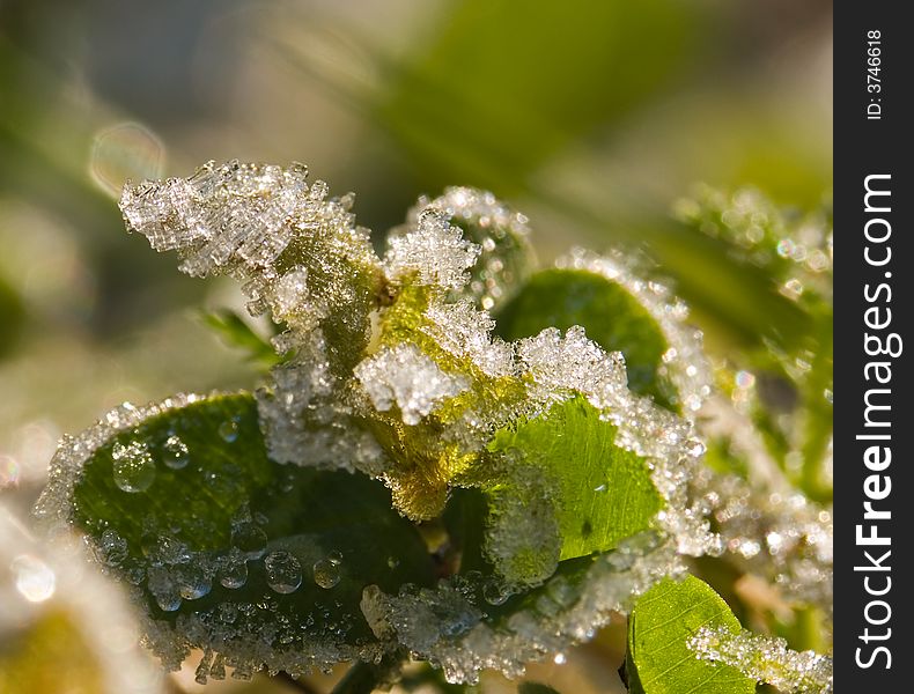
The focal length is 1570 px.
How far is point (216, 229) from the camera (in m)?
0.054
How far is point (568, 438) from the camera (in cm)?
5.6
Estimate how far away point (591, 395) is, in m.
0.056
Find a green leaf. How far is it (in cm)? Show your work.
Location: (233, 519)
Endpoints: (83, 467), (427, 582)
Span in the image = sqrt((427 - 83)^2 + (582 - 467)^2) = 363 px
Real span ≈ 1.4 cm
Depth = focal length * real span / span in the image = 1570 * 1.4 / 363 = 6.1 cm
